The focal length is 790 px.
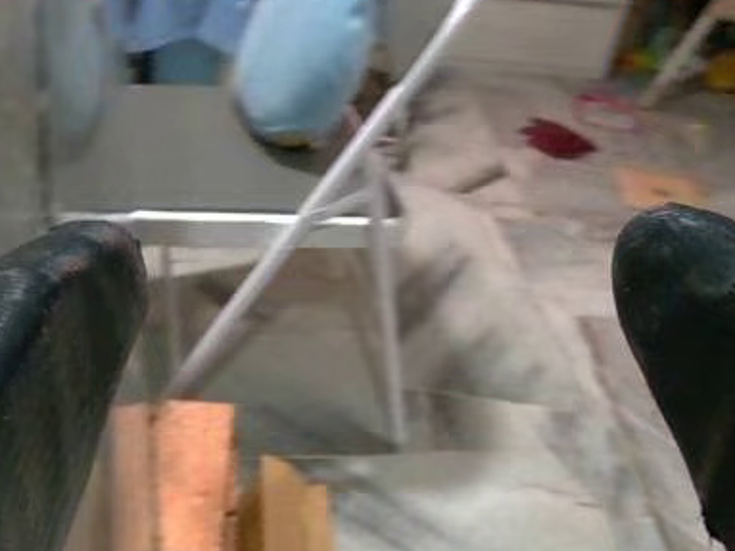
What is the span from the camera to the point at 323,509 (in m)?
1.033

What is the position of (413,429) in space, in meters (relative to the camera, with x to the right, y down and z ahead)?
(0.070, 0.232, 1.205)

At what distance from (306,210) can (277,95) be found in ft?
0.607

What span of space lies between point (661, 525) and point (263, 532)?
1.876ft

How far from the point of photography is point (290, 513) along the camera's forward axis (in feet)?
3.237

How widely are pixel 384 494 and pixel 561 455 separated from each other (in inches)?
11.53

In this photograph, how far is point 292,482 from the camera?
1.024m

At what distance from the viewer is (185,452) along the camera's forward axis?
88.0cm

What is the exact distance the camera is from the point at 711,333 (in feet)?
0.272

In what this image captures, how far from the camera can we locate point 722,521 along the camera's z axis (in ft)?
0.281

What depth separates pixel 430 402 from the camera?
1.257 metres

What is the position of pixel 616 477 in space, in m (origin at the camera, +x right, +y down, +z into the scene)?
(0.370, 0.298, 1.196)

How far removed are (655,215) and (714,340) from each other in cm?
2.3

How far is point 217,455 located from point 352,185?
343mm

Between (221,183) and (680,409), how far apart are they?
884 millimetres

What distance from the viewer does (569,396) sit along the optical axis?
131.8 centimetres

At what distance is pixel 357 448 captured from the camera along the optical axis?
3.790 feet

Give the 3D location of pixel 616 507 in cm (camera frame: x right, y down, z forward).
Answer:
(35.5, 32.9, 114.8)
